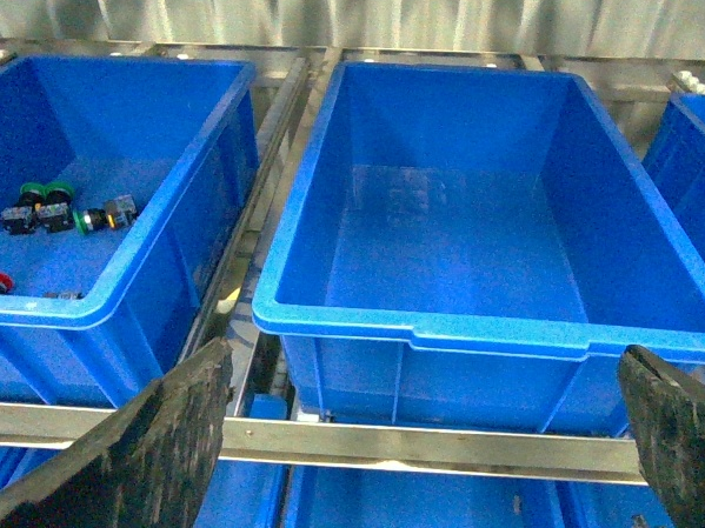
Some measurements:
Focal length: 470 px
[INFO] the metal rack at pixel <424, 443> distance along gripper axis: 19cm.
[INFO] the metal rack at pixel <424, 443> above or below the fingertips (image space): Below.
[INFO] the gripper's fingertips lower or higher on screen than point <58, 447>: Higher.
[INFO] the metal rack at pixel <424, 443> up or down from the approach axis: Down.
